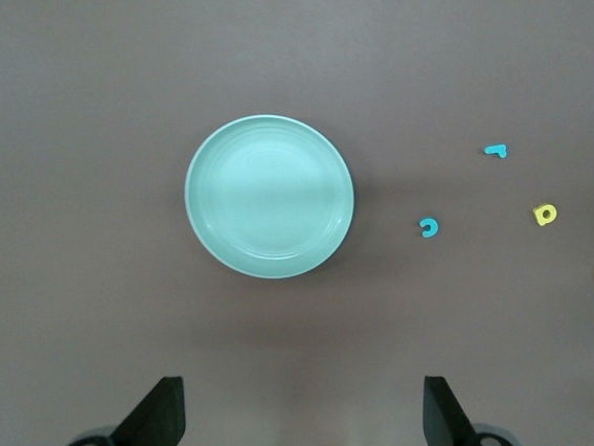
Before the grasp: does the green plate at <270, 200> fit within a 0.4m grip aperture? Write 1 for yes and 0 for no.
1
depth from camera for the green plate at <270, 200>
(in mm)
about 498mm
